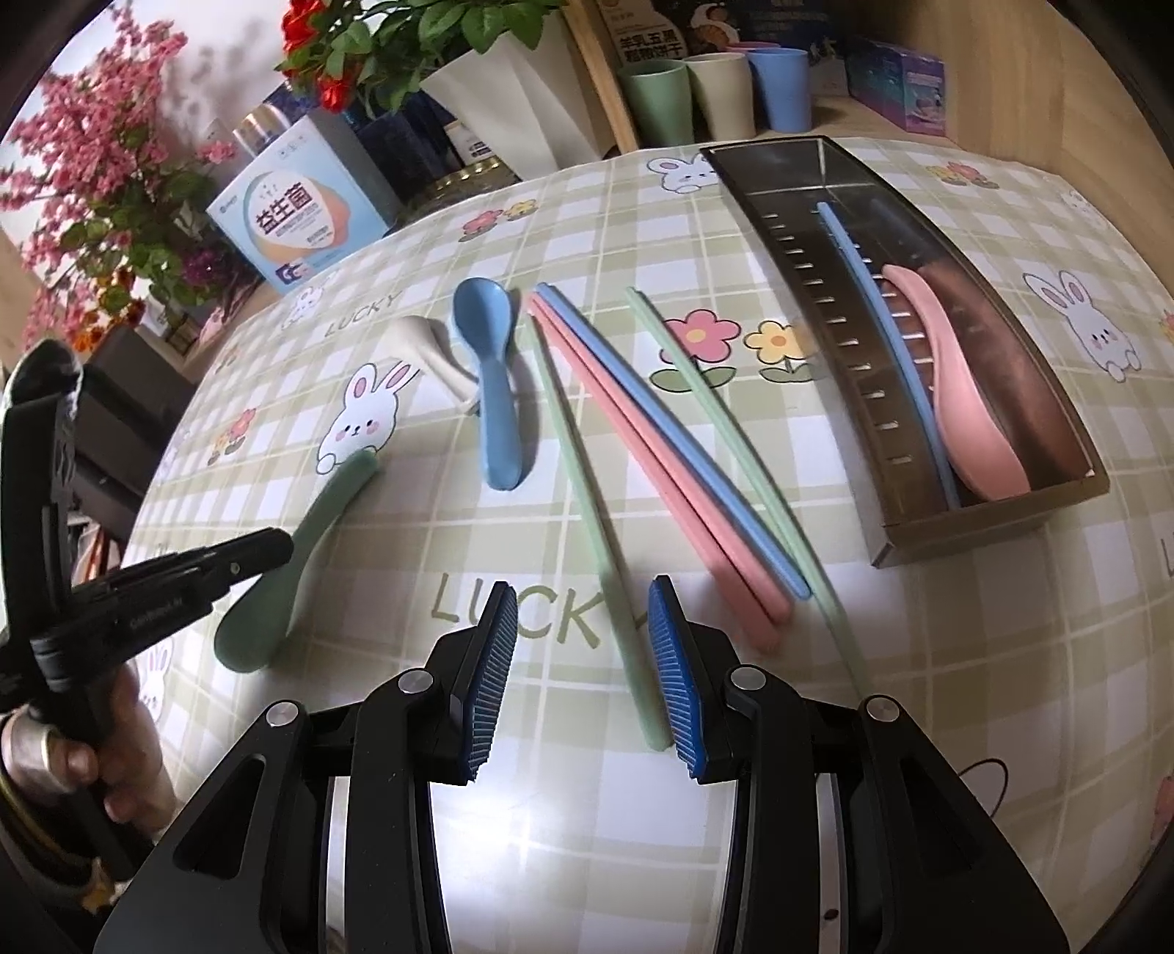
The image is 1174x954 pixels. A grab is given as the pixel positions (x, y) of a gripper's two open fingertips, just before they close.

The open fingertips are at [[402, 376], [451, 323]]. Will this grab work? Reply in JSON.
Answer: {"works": true}

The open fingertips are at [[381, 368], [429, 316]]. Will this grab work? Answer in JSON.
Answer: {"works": true}

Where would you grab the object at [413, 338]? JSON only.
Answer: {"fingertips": [[390, 376], [452, 318]]}

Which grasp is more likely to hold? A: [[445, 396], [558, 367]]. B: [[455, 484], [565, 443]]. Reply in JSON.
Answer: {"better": "A", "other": "off_balance"}

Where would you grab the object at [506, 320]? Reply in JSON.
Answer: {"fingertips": [[462, 385], [531, 357]]}

